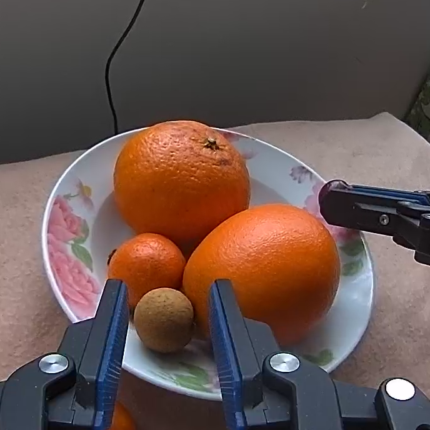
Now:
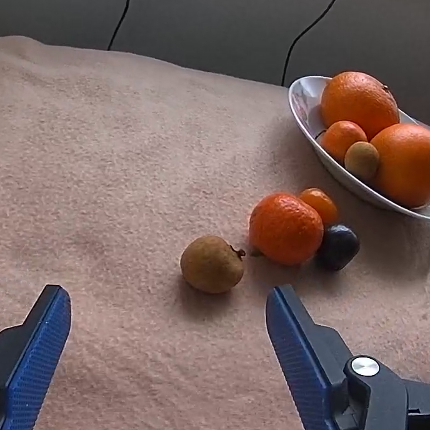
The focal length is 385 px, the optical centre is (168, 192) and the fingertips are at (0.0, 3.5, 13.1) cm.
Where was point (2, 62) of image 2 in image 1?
out of view
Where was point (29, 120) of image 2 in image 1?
out of view
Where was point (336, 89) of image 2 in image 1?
[124, 173]
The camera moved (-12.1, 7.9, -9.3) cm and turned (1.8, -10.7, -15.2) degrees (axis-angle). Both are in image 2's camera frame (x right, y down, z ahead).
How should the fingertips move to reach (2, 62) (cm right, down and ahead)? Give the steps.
Match in image 1: out of view, so can't triangulate
Depth by eye: about 27.7 cm
Right of the camera: about -13.4 cm
Down from the camera: about -10.5 cm
Offset = (right, down, depth) - fingertips = (-13.4, -10.5, 27.7) - (0.0, 3.5, 13.1) = (-13.4, -14.0, 14.6) cm
Would closing now pinch that exact spot? no
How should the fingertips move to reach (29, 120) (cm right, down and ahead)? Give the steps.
Match in image 1: out of view, so can't triangulate
Depth by eye: about 23.7 cm
Right of the camera: about -9.1 cm
Down from the camera: about -4.7 cm
Offset = (right, down, depth) - fingertips = (-9.1, -4.7, 23.7) - (0.0, 3.5, 13.1) = (-9.1, -8.2, 10.6) cm
Would closing now pinch that exact spot? no
